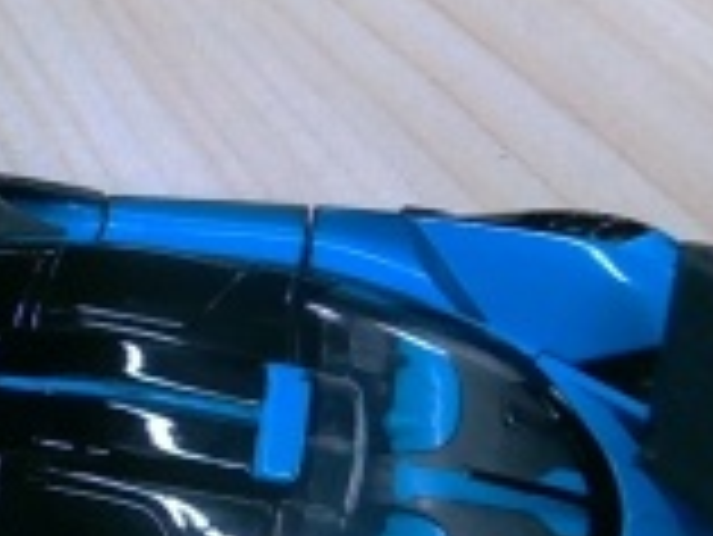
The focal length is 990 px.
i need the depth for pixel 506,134 It's about 153 millimetres away.
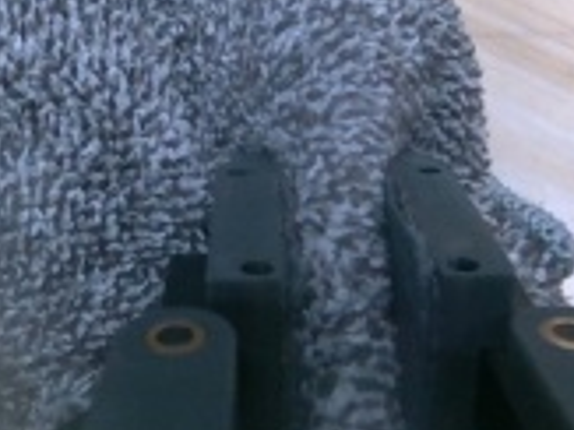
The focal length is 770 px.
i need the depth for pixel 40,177 It's about 100 millimetres away.
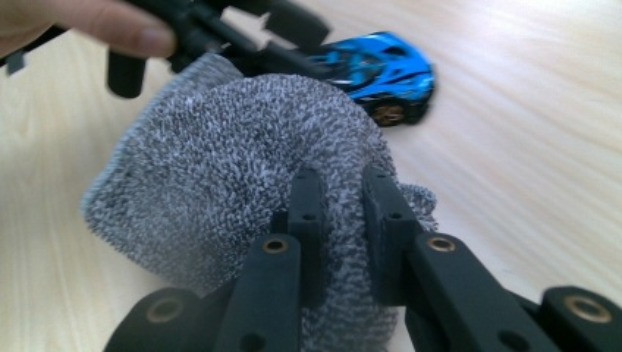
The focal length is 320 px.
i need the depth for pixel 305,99 It's about 101 millimetres away.
